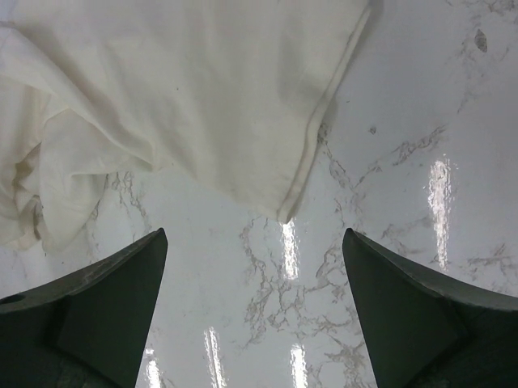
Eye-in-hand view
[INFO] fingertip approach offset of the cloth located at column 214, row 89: 6.5 in
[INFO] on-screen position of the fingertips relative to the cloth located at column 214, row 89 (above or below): below
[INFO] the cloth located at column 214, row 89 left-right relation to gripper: left
